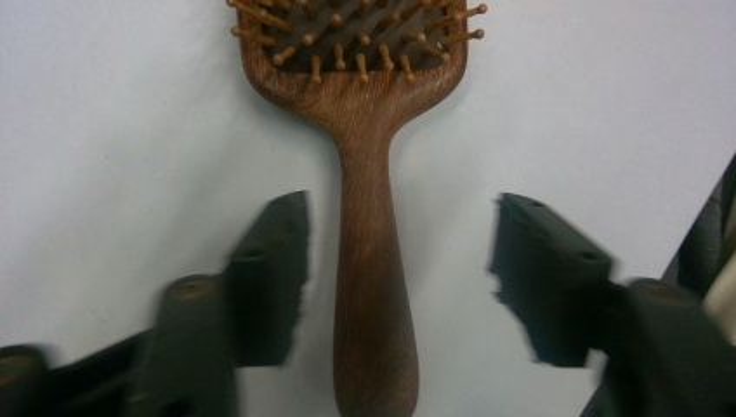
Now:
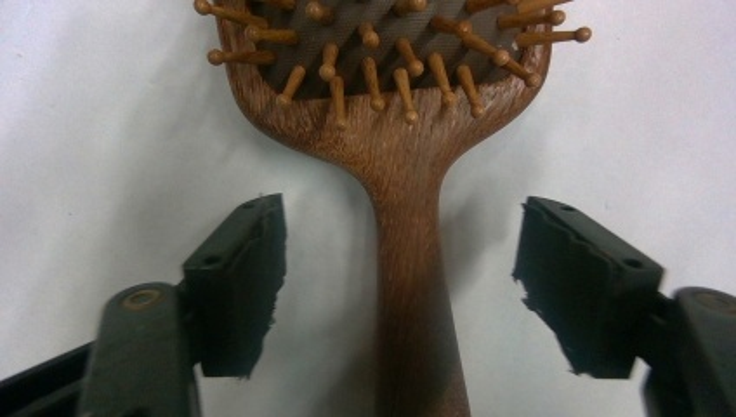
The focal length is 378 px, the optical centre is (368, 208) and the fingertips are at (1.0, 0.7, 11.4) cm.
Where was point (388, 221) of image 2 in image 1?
[349, 163]
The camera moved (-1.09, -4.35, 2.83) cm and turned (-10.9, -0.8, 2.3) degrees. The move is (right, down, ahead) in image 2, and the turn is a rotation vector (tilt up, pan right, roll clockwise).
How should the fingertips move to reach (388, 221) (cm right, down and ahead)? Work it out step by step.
In image 1: (349, 163)
Lens distortion: small
Corrected for the turn = (349, 163) rotated by (10.9, 0.8, -2.3) degrees = (350, 88)
Shift in y = 88 - 221 = -133 px
Pixels from centre = 88 - 208 = -120 px
Depth = (focal length * move down - pixels from centre * move ahead) / shift = (378 * (-4.35) - (-120) * 2.83) / (-133) = (-1644.3 - (-339.6)) / (-133) = -1304.7 / (-133) = 9.8 cm
Right of the camera = (x - centre x) * depth / focal length = (388 - 368) * 9.8 / 378 = 0.5 cm
Down from the camera = (y - centre y) * depth / focal length = (221 - 208) * 9.8 / 378 = 0.3 cm
Offset = (right, down, depth) - fingertips = (0.5, 0.3, 9.8) - (1.0, 0.7, 11.4) = (-0.5, -0.4, -1.6) cm
Between the fingers? yes
